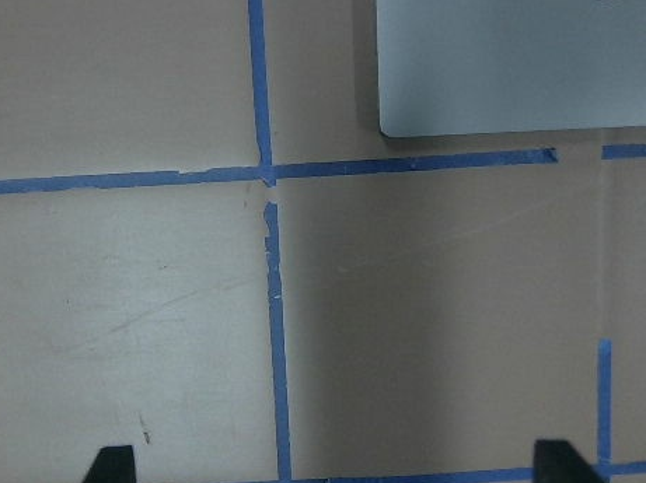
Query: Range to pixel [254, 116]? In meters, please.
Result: Roughly 0.447m from the viewpoint.
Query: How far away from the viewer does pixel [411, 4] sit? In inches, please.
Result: It's roughly 17.1in from the lens.
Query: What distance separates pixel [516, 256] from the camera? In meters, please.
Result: Approximately 0.476m.
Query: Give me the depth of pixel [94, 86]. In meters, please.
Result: It's about 0.438m away.
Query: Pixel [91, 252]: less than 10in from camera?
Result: no
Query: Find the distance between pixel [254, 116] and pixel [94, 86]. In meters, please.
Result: I get 0.113m.
